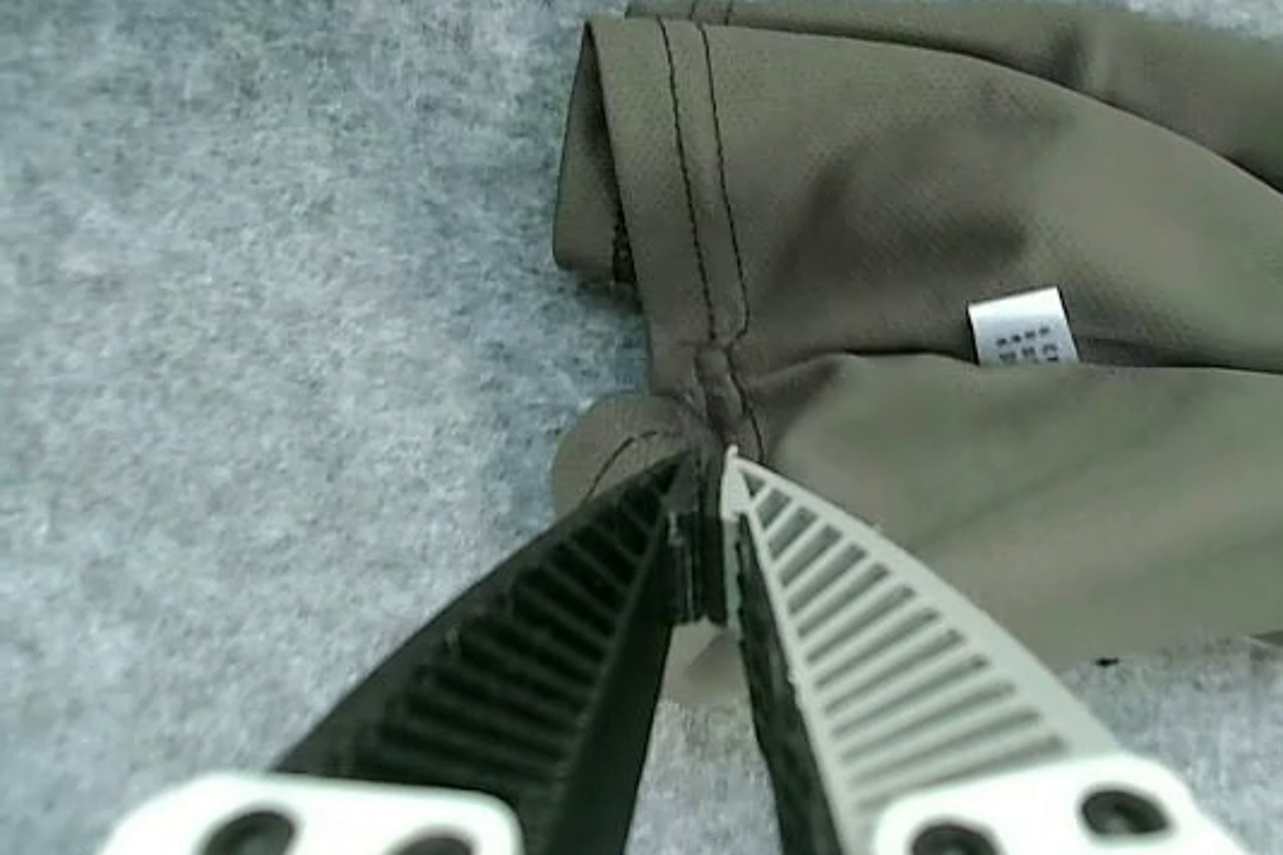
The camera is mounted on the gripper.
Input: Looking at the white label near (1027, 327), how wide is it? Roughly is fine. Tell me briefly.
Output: Edge to edge, the white label near (1027, 327) spans 2 cm.
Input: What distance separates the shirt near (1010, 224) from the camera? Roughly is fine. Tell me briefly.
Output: The distance from the camera to the shirt near (1010, 224) is 20 cm.
